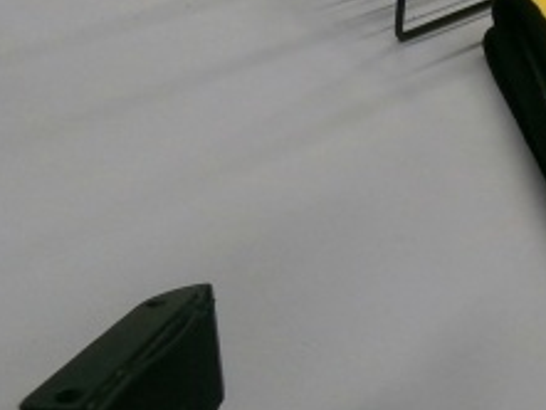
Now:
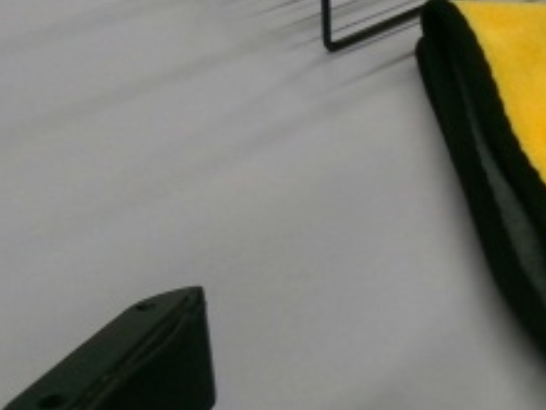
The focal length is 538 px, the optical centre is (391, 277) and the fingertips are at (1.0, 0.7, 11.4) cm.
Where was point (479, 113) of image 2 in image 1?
out of view
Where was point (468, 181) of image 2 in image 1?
[545, 158]
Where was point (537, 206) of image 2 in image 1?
out of view
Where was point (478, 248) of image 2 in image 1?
out of view
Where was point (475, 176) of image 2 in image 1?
out of view
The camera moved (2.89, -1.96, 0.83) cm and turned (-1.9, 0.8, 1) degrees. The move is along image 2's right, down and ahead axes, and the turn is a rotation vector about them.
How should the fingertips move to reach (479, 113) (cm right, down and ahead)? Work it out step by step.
In image 1: out of view, so can't triangulate
Depth: about 20.8 cm
Right of the camera = (x - centre x) * depth / focal length = (479 - 391) * 20.8 / 538 = 3.4 cm
Down from the camera = (y - centre y) * depth / focal length = (113 - 277) * 20.8 / 538 = -6.3 cm
Offset = (right, down, depth) - fingertips = (3.4, -6.3, 20.8) - (1.0, 0.7, 11.4) = (2.4, -7.0, 9.4) cm
Is that point where the fingertips would close? no
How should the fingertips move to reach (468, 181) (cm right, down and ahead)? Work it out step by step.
In image 1: (545, 158)
Lens distortion: small
Without the rotation = (545, 158) rotated by (1.9, -0.8, -1) degrees = (536, 137)
Shift in x = 536 - 468 = 68 px
Pixels from centre = 536 - 391 = 145 px
Depth = (focal length * move right - pixels from centre * move ahead) / shift = (538 * 2.89 - 145 * 0.83) / 68 = (1554.82 - 120.35) / 68 = 1434.47 / 68 = 21.1 cm
Right of the camera = (x - centre x) * depth / focal length = (468 - 391) * 21.1 / 538 = 3.0 cm
Down from the camera = (y - centre y) * depth / focal length = (181 - 277) * 21.1 / 538 = -3.8 cm
Offset = (right, down, depth) - fingertips = (3.0, -3.8, 21.1) - (1.0, 0.7, 11.4) = (2.0, -4.5, 9.7) cm
Is that point where the fingertips would close? no
